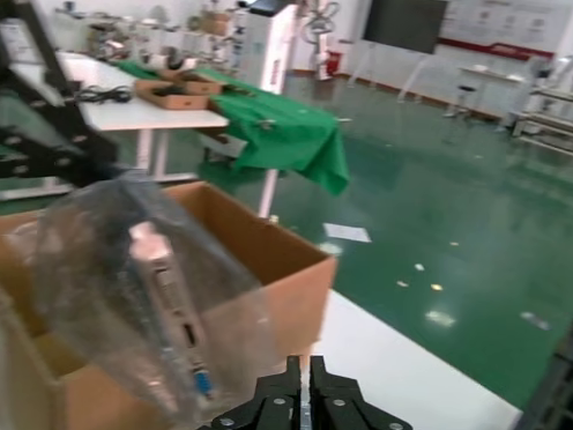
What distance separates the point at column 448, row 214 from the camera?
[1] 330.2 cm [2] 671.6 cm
1
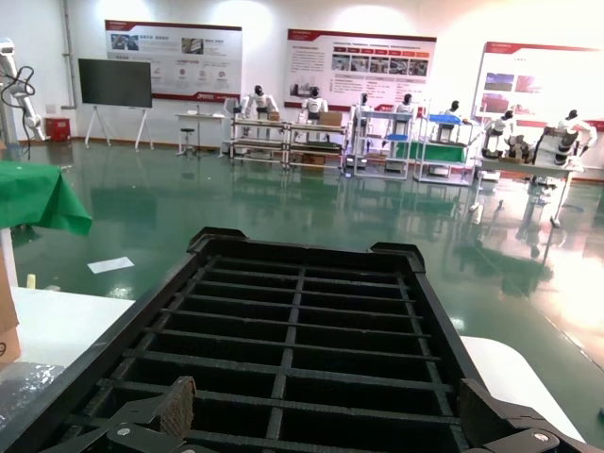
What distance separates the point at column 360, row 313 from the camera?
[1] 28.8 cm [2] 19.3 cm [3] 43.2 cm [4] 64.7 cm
3
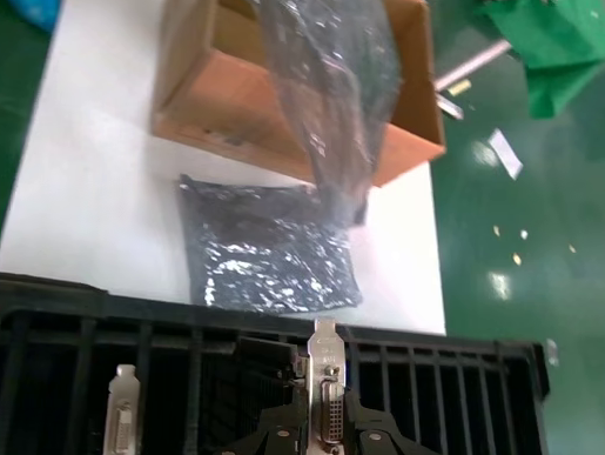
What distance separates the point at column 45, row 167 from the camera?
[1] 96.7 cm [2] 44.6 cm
2
